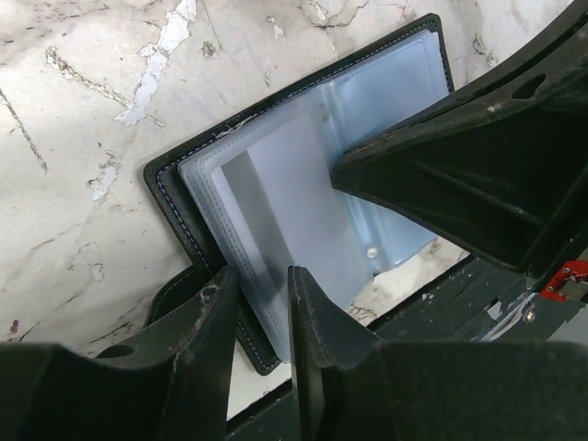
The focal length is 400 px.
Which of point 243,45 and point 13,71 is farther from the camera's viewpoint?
point 243,45

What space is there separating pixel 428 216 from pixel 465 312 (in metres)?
0.143

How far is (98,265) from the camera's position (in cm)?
13.1

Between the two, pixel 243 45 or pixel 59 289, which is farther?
pixel 243 45

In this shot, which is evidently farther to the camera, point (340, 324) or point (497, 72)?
point (497, 72)

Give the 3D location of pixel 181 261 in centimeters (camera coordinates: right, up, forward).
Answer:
(-4.2, -1.5, 14.8)

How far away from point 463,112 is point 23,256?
0.474ft

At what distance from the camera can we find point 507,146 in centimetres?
13.2

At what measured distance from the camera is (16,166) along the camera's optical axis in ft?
0.372

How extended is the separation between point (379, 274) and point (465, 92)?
4.10 inches

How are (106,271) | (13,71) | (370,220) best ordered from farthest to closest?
(370,220) > (106,271) > (13,71)

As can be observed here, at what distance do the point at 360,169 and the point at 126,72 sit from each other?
3.59 inches

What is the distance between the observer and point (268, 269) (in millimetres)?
156

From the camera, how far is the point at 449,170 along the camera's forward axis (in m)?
0.145

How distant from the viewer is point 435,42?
0.185 meters

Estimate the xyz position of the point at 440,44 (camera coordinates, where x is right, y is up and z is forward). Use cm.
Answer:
(7.4, 8.9, 20.5)

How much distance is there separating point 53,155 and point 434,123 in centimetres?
12.3

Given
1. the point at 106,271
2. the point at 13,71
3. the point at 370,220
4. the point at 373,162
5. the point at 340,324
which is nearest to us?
the point at 340,324

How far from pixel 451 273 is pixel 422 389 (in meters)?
0.241

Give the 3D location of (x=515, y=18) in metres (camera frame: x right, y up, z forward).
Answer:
(0.134, 0.122, 0.245)

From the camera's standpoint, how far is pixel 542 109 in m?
0.116

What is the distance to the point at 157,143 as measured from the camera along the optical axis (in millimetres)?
135

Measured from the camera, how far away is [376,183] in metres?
0.162
